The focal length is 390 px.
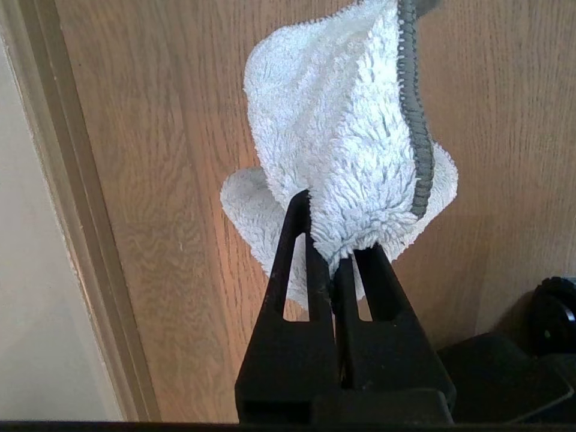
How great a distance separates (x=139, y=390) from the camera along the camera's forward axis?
1.930ft

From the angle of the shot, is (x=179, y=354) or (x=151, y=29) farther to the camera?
(x=179, y=354)

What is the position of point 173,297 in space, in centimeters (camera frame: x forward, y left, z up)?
(54.6, 16.0, -11.5)

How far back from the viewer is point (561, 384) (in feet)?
1.119

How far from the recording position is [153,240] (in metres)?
0.509

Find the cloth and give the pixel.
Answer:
(342, 149)

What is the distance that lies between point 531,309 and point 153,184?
52.7 cm

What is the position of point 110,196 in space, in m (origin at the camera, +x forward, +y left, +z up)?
(0.484, 0.221, 0.024)

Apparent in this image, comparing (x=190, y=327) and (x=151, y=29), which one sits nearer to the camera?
(x=151, y=29)

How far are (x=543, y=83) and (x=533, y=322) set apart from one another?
12.11 inches

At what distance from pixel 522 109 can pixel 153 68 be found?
1.360 feet

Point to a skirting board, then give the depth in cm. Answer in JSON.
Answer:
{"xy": [79, 240], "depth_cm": 45.8}

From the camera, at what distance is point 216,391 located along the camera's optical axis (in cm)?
62.0

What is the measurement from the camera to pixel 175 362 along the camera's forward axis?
0.594 m

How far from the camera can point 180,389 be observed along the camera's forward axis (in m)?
0.618

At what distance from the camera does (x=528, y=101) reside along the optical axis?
1.428ft

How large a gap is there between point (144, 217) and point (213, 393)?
0.317 meters

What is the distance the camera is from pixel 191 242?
51.0 cm

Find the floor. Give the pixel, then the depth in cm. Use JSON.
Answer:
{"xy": [534, 149], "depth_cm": 45.6}
